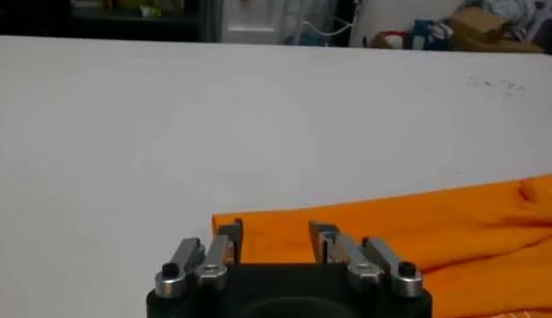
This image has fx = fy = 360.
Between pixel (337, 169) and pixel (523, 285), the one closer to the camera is pixel (523, 285).
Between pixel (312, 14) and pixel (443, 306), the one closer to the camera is pixel (443, 306).
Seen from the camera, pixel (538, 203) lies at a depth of 0.391 metres.
